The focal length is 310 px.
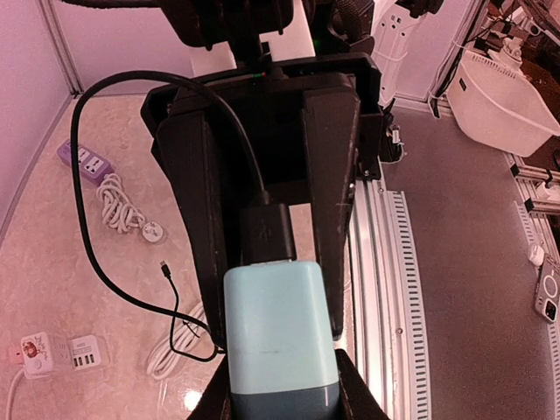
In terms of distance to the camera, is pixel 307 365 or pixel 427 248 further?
pixel 427 248

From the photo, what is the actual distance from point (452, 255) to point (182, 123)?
58.2 centimetres

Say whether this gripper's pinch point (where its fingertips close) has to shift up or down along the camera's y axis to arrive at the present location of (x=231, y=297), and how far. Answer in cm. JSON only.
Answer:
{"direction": "up", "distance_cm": 2.9}

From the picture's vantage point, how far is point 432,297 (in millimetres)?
490

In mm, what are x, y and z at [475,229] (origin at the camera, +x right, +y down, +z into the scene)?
(415, 41, 570)

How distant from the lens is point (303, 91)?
101 mm

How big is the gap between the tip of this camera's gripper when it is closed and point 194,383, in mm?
385

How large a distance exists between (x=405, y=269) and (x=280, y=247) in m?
0.494

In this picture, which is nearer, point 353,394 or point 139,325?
point 353,394

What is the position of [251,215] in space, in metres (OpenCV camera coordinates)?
(-0.008, 0.002, 0.087)

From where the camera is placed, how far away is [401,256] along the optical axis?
52.7 centimetres

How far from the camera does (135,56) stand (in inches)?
26.81

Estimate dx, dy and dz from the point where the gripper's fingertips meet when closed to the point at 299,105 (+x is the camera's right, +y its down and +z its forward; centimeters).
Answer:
(0.5, -8.8, 1.1)

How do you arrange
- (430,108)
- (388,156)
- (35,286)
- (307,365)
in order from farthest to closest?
(430,108) → (388,156) → (35,286) → (307,365)

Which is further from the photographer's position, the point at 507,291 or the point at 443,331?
the point at 507,291

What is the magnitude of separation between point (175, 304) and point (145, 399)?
0.160m

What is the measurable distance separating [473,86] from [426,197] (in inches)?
12.96

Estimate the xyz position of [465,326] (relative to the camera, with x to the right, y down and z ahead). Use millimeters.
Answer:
(334, 210, 463)

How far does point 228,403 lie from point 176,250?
18.24 inches

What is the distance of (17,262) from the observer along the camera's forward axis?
1.467ft

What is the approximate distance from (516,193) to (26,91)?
1.247 meters

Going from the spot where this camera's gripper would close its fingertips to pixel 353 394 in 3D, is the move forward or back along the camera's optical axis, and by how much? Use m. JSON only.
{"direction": "back", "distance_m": 0.028}

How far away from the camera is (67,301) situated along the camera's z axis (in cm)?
42.9

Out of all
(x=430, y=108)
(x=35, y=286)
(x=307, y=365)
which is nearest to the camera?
(x=307, y=365)

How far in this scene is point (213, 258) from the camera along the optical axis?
0.288 feet

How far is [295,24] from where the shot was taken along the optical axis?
106 mm

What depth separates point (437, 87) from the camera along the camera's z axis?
2.366 feet
